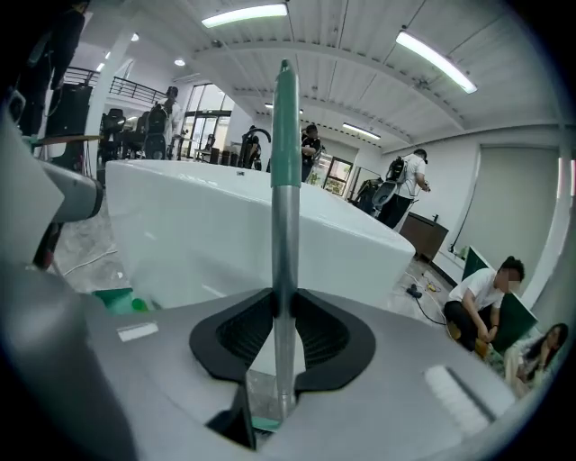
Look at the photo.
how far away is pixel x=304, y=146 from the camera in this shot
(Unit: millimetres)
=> 2077 millimeters
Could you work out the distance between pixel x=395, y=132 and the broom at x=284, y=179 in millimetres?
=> 4688 millimeters
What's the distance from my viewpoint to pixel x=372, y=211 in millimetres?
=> 3182 millimeters
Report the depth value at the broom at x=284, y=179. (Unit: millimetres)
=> 97 millimeters
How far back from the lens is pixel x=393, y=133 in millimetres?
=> 2665 millimeters
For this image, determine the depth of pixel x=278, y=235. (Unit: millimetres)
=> 99 millimeters
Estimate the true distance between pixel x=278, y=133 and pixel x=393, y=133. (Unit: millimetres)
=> 4643 millimeters
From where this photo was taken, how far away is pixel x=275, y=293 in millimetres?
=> 101 millimeters
